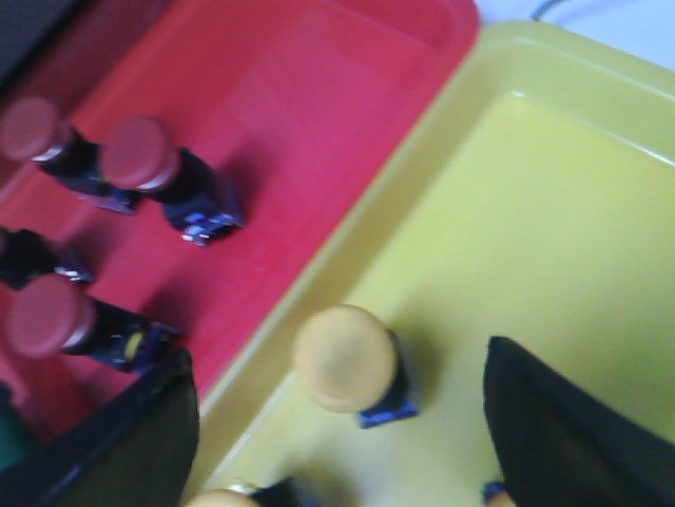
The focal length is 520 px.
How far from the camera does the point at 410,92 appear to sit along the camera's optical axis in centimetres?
28.0

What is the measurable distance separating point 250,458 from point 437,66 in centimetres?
22.2

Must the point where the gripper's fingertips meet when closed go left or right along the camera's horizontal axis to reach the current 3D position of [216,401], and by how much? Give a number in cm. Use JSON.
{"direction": "left", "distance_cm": 5.9}

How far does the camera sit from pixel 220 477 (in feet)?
0.857

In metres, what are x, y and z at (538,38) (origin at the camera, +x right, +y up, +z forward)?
(0.102, 0.101, 0.262)

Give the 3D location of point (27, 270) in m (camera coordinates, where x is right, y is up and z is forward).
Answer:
(-0.170, -0.016, 0.291)

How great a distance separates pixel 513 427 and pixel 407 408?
0.426ft

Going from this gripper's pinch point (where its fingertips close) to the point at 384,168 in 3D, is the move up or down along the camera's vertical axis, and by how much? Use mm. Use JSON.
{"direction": "up", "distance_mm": 68}

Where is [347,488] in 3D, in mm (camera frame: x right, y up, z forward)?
(6, -114, 243)

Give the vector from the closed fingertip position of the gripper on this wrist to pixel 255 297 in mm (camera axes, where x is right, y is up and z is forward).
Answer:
(-42, 4, 139)

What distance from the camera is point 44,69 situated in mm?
354

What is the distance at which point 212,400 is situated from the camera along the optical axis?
246 millimetres

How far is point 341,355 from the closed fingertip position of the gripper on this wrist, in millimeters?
70

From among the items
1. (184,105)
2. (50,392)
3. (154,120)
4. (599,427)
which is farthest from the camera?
(184,105)

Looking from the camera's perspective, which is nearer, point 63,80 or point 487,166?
point 487,166

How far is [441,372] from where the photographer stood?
0.250 m

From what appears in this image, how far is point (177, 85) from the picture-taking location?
0.366m

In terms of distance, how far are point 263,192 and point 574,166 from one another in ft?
0.561

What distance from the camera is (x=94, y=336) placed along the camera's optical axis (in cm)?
24.5

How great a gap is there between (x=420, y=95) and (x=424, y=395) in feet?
0.493

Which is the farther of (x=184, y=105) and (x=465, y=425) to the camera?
(x=184, y=105)

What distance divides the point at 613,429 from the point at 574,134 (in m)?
0.228

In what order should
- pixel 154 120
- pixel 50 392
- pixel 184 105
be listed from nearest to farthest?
pixel 154 120
pixel 50 392
pixel 184 105

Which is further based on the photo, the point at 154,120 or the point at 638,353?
the point at 154,120

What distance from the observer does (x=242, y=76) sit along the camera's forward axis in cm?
35.2

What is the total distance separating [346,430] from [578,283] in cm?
13.0

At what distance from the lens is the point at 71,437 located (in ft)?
0.262
